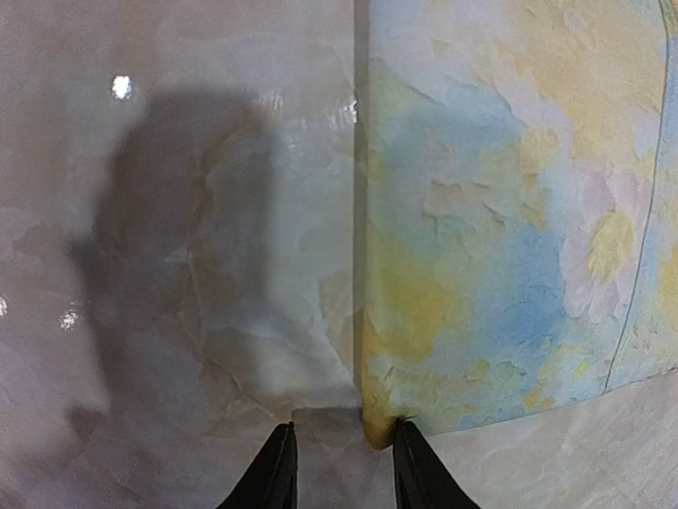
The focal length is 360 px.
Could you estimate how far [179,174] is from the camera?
0.075 metres

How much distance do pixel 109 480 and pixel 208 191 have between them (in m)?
0.115

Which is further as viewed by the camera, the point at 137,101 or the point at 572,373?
the point at 572,373

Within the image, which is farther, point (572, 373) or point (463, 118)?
point (572, 373)

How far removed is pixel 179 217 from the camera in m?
0.078

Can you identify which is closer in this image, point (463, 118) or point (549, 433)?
point (463, 118)

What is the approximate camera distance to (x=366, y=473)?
0.109 meters

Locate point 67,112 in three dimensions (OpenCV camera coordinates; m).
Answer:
(-0.066, -0.034, 0.066)

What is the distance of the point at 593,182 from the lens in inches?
3.62

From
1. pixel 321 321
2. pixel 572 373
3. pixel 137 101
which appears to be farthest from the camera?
pixel 572 373

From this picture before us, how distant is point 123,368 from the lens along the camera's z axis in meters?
0.086

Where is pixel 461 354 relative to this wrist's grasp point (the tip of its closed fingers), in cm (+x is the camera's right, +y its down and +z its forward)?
(3.4, -2.3, 0.5)

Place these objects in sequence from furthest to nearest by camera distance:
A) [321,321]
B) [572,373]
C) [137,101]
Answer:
[572,373] > [321,321] > [137,101]

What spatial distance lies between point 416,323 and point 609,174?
80mm

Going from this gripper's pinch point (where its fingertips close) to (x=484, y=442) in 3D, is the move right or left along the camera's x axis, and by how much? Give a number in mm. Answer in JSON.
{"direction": "right", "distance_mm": 52}

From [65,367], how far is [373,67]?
0.388 feet

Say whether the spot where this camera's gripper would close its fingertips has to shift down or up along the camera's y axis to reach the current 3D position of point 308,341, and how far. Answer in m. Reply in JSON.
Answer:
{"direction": "up", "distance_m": 0.030}

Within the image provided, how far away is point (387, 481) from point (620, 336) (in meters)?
0.107

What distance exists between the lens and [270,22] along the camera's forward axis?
0.225 feet

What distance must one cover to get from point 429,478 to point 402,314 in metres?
0.042

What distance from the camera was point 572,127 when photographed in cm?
8.6

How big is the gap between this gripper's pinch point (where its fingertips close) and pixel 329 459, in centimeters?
1.9

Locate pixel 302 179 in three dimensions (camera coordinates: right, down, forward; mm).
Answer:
(-9, -16, 80)

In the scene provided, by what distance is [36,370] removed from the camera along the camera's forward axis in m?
0.082

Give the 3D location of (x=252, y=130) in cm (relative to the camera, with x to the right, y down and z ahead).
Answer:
(-1.9, -2.7, 7.5)

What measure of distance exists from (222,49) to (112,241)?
0.052 metres

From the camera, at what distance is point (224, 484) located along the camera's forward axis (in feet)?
0.337
